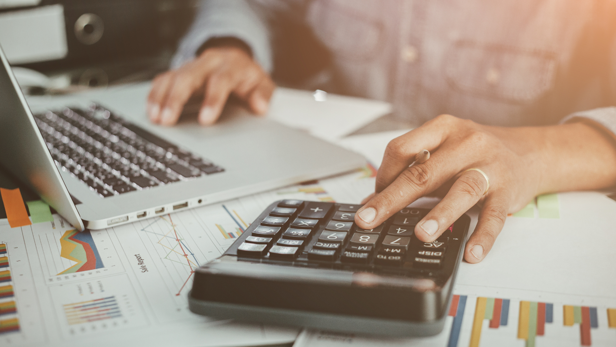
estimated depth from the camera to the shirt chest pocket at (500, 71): 30.1 inches.
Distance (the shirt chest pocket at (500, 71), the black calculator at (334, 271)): 17.3 inches.
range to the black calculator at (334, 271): 16.0 inches.
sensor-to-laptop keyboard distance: 22.0 inches.
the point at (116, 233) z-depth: 19.0 inches.
